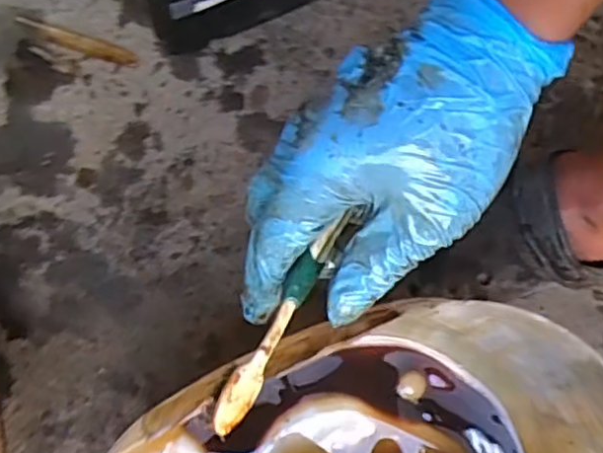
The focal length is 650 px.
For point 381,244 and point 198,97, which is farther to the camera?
point 198,97

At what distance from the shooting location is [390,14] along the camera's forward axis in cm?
56.1

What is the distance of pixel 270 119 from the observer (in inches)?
20.89

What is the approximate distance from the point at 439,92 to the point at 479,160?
0.03m

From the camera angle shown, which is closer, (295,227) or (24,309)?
(295,227)

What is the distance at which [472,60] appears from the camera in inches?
9.19

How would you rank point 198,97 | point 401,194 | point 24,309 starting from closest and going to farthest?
point 401,194 → point 24,309 → point 198,97

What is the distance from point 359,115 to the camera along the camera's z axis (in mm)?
240

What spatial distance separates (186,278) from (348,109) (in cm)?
28.9

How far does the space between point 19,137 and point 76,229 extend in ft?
0.30

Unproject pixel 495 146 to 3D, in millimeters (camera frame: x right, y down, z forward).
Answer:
(70, -29, 240)

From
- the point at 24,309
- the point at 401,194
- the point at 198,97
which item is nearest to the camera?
the point at 401,194

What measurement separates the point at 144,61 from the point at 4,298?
22.2 centimetres

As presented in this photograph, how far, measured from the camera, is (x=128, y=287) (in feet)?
1.63

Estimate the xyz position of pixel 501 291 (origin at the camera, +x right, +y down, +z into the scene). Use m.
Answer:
(0.137, 0.045, 0.452)

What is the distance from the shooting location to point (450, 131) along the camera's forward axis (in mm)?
234

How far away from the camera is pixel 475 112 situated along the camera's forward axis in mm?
234

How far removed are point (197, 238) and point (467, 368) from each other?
0.723 feet

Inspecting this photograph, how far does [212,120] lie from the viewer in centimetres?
53.0

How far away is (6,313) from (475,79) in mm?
397

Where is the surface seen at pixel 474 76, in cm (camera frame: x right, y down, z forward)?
(6.0, -5.2, 23.3)

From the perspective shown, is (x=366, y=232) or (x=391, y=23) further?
(x=391, y=23)

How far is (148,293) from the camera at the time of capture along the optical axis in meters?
0.50
